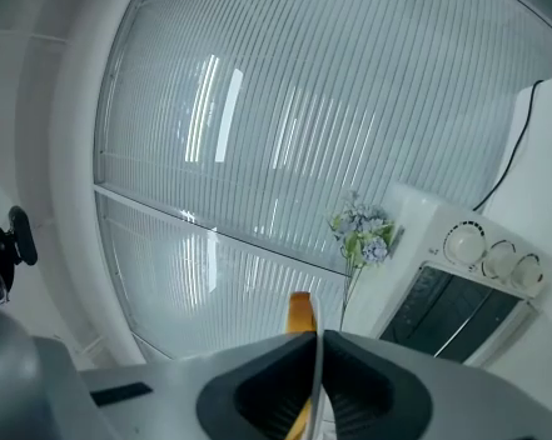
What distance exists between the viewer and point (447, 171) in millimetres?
347

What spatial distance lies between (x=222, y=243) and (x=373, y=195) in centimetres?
49.0

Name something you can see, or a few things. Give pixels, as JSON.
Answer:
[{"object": "control knobs", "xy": [500, 260]}]

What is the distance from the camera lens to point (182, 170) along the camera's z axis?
25.12 inches

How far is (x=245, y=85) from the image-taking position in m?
0.49

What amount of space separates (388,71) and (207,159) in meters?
0.56

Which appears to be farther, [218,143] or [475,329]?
[218,143]

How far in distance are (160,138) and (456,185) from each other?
3.092 ft

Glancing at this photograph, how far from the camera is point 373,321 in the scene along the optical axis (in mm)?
217

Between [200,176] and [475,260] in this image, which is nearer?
[475,260]

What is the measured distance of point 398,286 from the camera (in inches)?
7.40

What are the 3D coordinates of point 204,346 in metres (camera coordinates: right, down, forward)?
(-0.415, 0.669, 0.897)

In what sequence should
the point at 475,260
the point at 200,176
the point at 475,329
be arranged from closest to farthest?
1. the point at 475,260
2. the point at 475,329
3. the point at 200,176

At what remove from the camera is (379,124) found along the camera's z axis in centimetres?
39.2

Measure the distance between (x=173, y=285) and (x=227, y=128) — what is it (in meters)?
0.71

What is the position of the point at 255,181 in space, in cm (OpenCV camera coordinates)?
(-5.8, -10.9, 54.7)

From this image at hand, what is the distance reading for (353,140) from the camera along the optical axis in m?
0.42

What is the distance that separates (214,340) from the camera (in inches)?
33.04
